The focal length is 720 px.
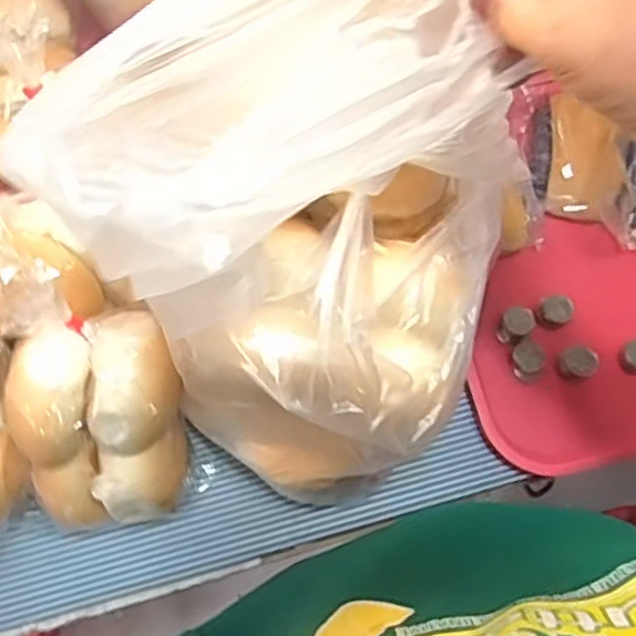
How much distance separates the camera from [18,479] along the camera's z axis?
0.435 m

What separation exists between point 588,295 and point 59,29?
470 mm

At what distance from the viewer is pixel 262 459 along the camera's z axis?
0.438m

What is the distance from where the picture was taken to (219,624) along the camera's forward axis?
36.4cm

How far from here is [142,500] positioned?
450 millimetres

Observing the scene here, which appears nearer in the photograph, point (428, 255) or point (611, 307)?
point (428, 255)

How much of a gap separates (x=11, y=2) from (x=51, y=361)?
1.062 ft

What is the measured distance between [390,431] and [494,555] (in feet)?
0.254

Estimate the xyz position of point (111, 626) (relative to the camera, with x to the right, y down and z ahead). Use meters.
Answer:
(-0.370, 0.553, 1.228)

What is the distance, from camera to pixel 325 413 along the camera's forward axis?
1.162 ft

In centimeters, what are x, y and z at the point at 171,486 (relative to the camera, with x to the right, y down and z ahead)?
(-9.8, 11.2, 46.1)

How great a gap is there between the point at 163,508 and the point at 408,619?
8.84 inches

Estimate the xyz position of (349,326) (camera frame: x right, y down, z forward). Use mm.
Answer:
(14, 5, 344)

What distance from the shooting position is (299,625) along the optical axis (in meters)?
0.325

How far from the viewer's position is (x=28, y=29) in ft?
1.841

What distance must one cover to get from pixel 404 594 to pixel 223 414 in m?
0.159

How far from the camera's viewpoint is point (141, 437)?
16.48 inches

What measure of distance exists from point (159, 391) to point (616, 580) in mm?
259

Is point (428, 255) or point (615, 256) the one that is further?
point (615, 256)

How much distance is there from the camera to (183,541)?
1.685 feet
